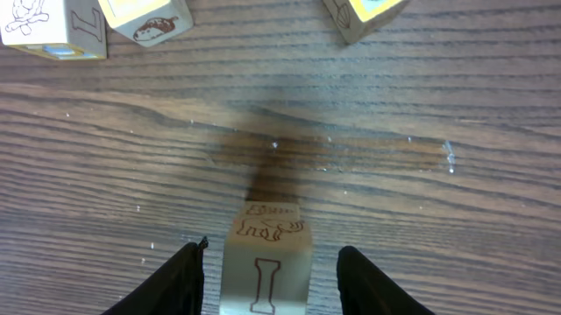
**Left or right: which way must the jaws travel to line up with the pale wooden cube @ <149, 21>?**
left

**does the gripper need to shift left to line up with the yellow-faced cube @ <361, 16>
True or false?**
false

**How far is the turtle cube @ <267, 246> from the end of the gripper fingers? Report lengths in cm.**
0.7 centimetres

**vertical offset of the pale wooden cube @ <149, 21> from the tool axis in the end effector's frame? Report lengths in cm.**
up 7.4 centimetres

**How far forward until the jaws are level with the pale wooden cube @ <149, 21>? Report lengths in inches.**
2.7 inches

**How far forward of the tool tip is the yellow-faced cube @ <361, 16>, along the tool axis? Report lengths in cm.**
5.8 centimetres

